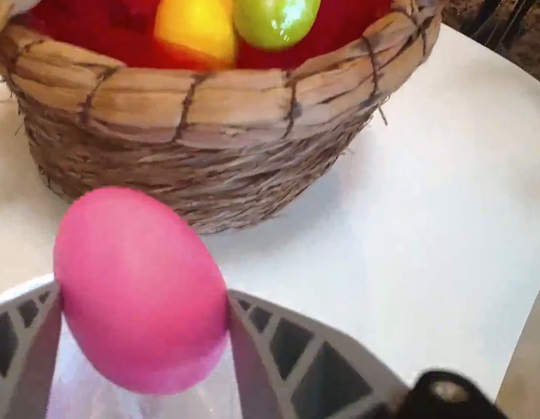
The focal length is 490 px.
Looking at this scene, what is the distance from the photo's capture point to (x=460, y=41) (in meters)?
0.442

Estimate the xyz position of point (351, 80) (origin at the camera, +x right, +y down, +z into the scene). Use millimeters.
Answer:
(32, -48, 189)

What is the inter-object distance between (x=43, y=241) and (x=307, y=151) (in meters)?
0.149

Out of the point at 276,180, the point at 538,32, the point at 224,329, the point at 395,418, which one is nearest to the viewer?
the point at 395,418

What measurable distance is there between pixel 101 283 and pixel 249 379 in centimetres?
4.0

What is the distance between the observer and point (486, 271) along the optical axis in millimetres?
310

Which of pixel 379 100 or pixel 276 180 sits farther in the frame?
pixel 276 180

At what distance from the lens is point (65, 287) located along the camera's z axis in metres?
0.116

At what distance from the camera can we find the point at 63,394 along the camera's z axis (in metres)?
0.199

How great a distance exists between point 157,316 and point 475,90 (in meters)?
0.370

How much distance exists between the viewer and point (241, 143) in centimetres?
18.6

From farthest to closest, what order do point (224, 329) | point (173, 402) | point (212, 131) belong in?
point (173, 402) → point (212, 131) → point (224, 329)

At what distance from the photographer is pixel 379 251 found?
0.985 feet

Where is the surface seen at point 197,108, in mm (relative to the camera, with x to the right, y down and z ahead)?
(-23, -35, 169)

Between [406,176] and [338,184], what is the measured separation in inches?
1.92

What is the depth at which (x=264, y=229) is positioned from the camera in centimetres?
29.0

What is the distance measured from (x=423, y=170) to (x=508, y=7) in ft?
5.979

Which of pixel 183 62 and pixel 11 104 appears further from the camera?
pixel 11 104

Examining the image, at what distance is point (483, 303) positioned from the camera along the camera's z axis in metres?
0.297

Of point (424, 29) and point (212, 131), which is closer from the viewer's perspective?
point (212, 131)

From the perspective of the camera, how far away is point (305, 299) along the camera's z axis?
27.2cm

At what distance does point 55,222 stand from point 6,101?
0.347 feet

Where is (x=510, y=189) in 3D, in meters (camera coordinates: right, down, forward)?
(0.165, -0.013, 0.353)
